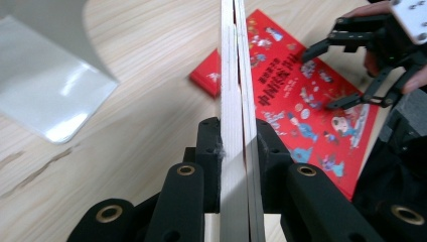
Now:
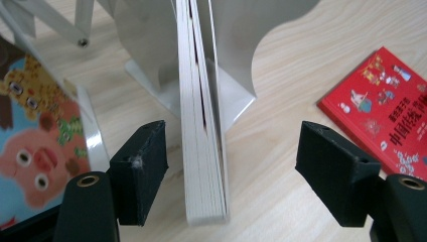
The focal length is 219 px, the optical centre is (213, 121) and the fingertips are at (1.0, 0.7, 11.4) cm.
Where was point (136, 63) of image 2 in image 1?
out of view
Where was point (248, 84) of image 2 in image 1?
[103, 69]
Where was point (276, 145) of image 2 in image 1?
[143, 128]
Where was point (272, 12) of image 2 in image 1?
out of view
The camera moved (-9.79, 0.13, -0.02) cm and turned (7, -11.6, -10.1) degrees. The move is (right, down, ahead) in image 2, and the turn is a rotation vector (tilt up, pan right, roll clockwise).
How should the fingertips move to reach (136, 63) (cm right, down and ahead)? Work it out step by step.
Same point in image 1: out of view, so can't triangulate
Depth by eye ~ 24.2 cm
Right of the camera = (x - centre x) * depth / focal length = (136 - 213) * 24.2 / 219 = -8.5 cm
Down from the camera = (y - centre y) * depth / focal length = (63 - 121) * 24.2 / 219 = -6.4 cm
From the fingertips = (right, down, depth) - fingertips = (-8.5, -6.4, 24.2) - (1.0, 0.7, 11.4) = (-9.5, -7.1, 12.8) cm
Would closing now pinch that exact spot? no
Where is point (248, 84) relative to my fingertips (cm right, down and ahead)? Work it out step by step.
Same point in image 1: (103, 69)
Lens distortion: small
Corrected for the turn = (103, 69) rotated by (-7, 11.6, 10.1) degrees = (163, 86)
Shift in x = 163 - 248 = -85 px
Pixels from centre = 163 - 213 = -50 px
Depth = (focal length * move right - pixels from centre * move ahead) / shift = (219 * (-9.79) - (-50) * (-0.02)) / (-85) = (-2144.01 - 1) / (-85) = -2145.01 / (-85) = 25.2 cm
Right of the camera = (x - centre x) * depth / focal length = (248 - 213) * 25.2 / 219 = 4.0 cm
Down from the camera = (y - centre y) * depth / focal length = (84 - 121) * 25.2 / 219 = -4.3 cm
From the fingertips = (right, down, depth) - fingertips = (4.0, -4.3, 25.2) - (1.0, 0.7, 11.4) = (3.0, -5.0, 13.8) cm
Would closing now pinch that exact spot? no
